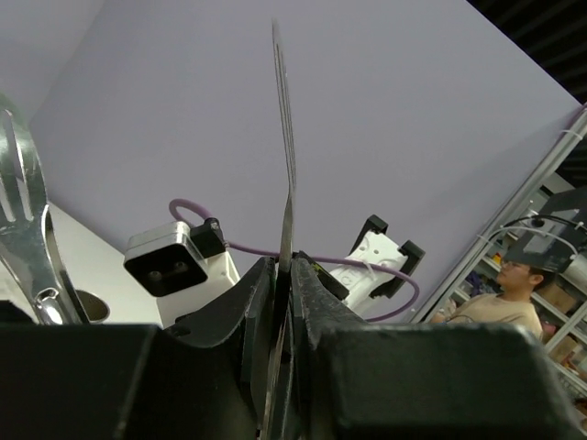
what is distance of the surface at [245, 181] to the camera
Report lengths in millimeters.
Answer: about 851 millimeters
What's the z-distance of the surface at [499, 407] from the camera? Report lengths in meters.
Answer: about 0.029 meters
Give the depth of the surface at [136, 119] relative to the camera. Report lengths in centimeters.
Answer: about 83.5 centimeters
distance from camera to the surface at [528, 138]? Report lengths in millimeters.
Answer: about 813 millimeters
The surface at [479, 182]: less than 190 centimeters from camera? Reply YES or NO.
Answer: YES
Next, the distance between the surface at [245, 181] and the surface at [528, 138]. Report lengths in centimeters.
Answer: about 66.1 centimeters
